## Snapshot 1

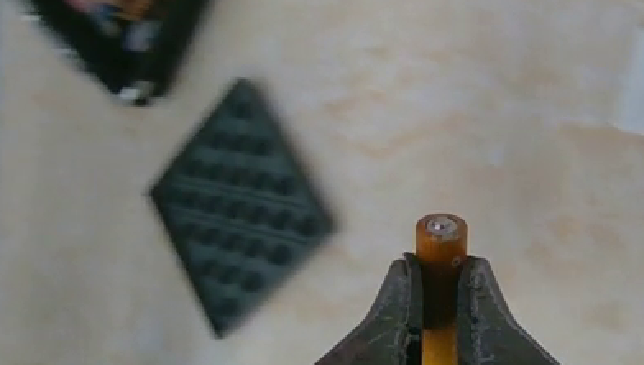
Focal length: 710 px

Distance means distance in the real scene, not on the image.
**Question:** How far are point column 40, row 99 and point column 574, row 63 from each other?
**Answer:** 504 mm

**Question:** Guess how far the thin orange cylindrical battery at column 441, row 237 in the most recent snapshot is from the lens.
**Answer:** 132 mm

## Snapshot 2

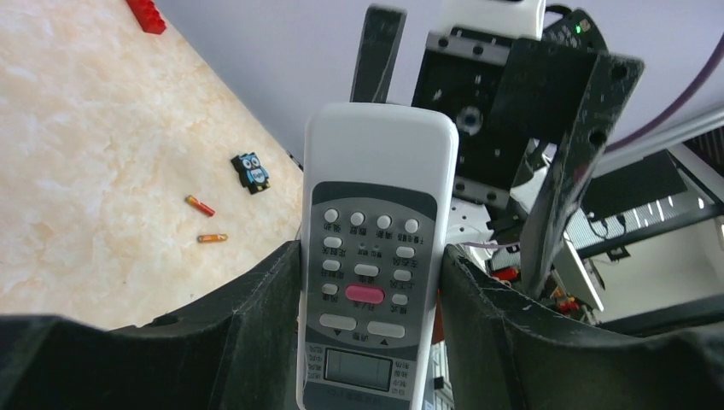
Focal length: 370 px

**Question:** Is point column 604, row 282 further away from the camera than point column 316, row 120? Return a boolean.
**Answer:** True

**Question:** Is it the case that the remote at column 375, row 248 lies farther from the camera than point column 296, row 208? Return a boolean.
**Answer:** False

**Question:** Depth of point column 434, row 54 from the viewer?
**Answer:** 216 mm

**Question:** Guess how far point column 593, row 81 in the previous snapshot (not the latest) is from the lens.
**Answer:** 337 mm

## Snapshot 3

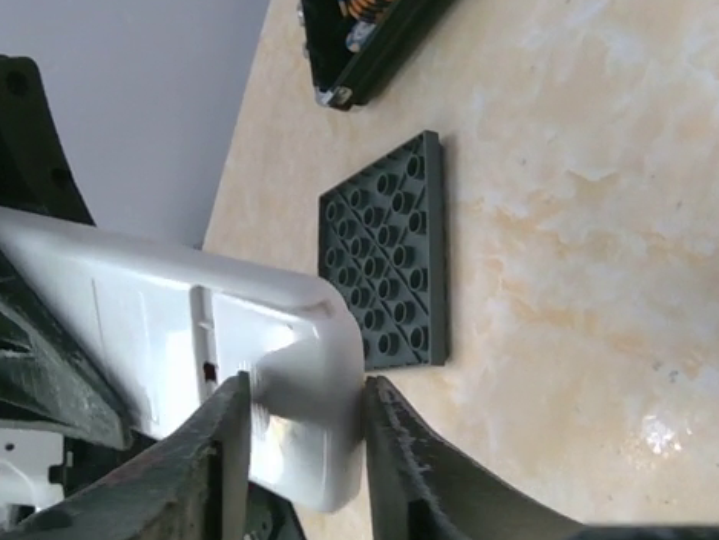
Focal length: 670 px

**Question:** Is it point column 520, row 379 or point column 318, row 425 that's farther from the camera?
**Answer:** Point column 520, row 379

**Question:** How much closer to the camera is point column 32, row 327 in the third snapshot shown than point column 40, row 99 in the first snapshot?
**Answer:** 515 mm

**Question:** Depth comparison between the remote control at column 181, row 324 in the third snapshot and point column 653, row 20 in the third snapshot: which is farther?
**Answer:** Point column 653, row 20 in the third snapshot

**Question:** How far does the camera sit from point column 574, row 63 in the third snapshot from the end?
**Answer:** 344 mm

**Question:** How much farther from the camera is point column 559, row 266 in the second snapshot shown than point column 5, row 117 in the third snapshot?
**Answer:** 836 mm

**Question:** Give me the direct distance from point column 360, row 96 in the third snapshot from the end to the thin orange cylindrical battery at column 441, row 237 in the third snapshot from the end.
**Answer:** 313 mm

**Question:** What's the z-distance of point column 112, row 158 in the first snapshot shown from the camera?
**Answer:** 611 mm

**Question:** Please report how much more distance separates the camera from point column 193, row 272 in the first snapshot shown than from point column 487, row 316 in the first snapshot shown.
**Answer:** 423 mm

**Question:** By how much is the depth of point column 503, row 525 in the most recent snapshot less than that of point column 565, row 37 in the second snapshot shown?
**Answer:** 170 mm

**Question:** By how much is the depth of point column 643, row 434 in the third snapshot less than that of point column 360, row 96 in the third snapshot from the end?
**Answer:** 192 mm

